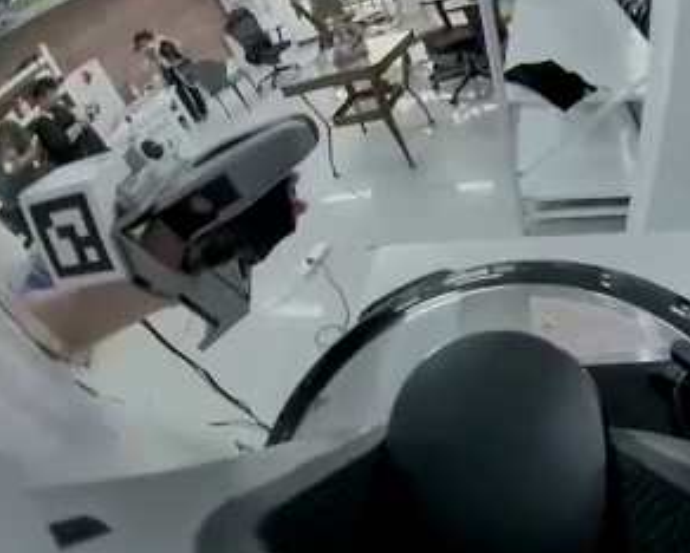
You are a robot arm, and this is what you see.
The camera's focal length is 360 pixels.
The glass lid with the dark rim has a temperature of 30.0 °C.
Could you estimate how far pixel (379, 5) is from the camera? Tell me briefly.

Somewhere near 423 cm.

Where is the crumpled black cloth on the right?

The black cloth is lying on a white surface.

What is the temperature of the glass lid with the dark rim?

The glass lid's temperature is 30.0 °C.

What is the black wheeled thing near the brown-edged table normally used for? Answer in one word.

Sitting

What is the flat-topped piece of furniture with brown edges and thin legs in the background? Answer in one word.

Table

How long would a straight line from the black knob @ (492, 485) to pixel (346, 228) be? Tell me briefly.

Just about 185 cm.

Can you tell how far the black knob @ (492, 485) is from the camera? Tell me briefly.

Approximately 8 cm.

